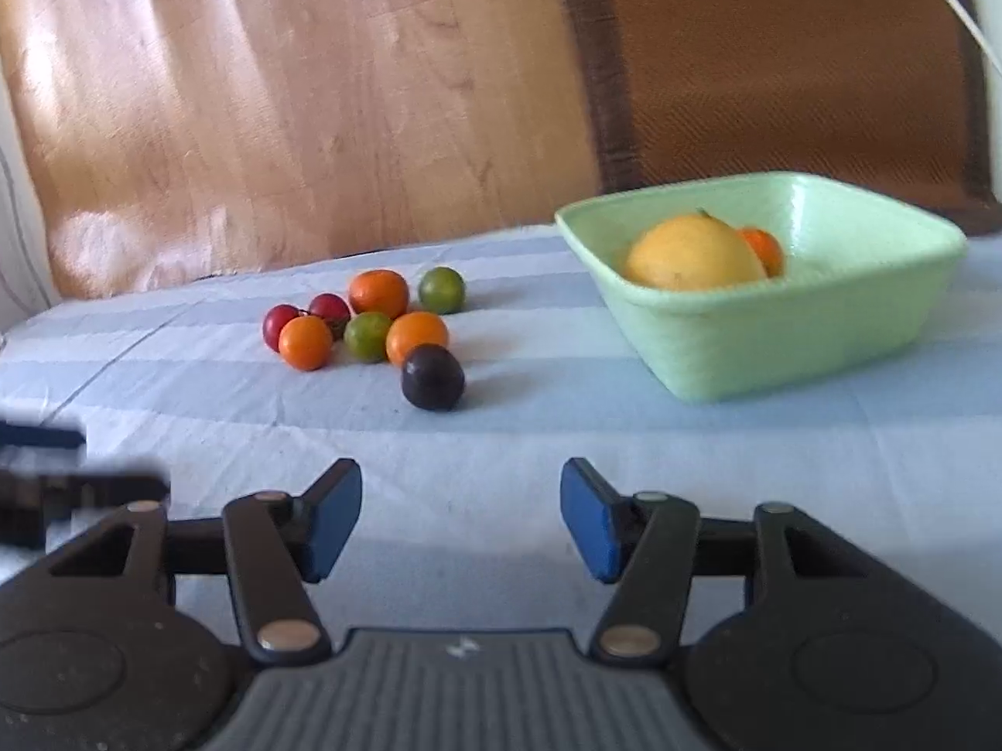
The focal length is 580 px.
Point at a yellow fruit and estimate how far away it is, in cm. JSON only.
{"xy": [689, 250], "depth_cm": 21.0}
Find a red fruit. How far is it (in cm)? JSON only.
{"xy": [280, 314], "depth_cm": 33.7}
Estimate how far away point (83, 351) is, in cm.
45.2
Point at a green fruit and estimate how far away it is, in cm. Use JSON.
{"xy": [439, 289], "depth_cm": 34.5}
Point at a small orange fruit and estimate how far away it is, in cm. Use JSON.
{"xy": [418, 328], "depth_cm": 28.1}
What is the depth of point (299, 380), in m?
0.31
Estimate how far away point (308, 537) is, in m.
0.09
